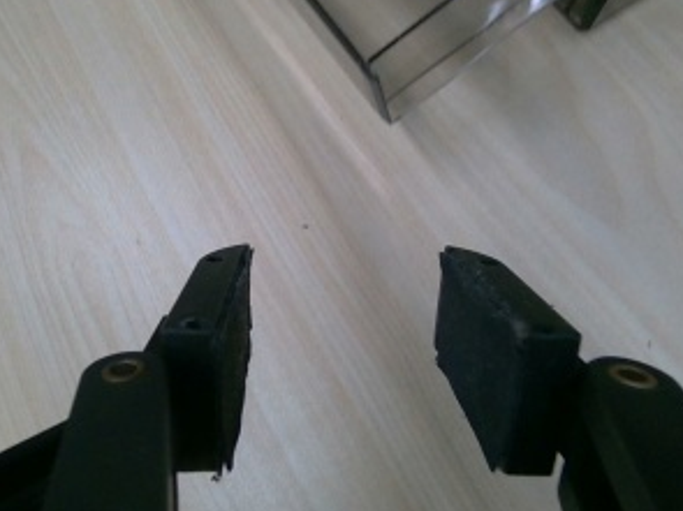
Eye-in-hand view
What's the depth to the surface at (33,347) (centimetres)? 17.8 cm
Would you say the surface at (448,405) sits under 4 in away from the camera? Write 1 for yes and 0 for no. 0
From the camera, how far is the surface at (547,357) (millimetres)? 71 mm
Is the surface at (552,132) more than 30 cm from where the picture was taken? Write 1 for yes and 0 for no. 0
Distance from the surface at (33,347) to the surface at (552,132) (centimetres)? 20.1 cm
